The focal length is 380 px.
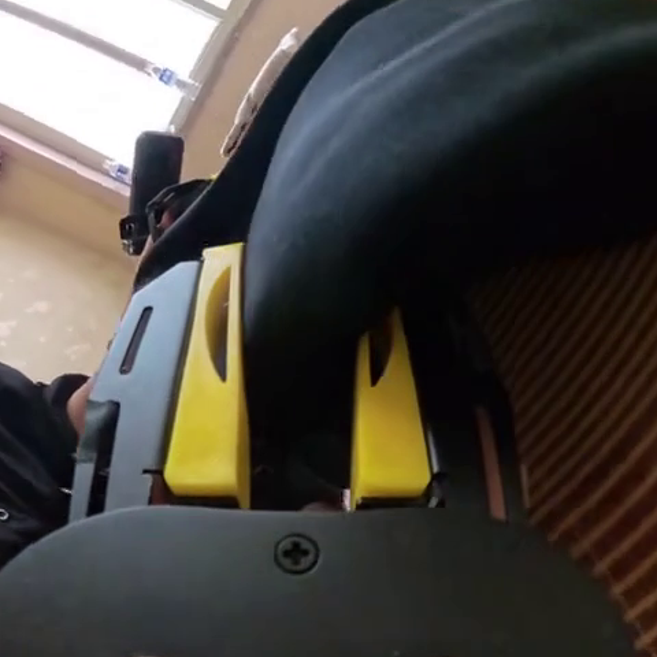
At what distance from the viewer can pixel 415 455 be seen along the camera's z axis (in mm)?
70

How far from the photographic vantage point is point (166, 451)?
0.067 meters

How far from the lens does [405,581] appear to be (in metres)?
0.048

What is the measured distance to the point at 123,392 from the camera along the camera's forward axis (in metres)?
0.074

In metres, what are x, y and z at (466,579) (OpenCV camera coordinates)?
(0.020, 0.037, 0.049)

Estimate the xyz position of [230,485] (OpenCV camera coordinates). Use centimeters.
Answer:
(-1.6, 2.8, 6.3)

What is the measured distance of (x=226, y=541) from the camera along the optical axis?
0.050 metres

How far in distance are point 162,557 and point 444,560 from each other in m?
0.040

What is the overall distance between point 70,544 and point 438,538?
55mm

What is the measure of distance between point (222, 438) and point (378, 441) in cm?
2.9

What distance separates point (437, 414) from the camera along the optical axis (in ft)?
0.252

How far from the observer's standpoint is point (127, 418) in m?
0.070

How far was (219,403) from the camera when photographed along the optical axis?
0.074 metres

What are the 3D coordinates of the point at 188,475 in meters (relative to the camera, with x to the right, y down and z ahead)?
(-0.024, 0.027, 0.064)

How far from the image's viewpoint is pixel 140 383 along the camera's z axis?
0.248 feet
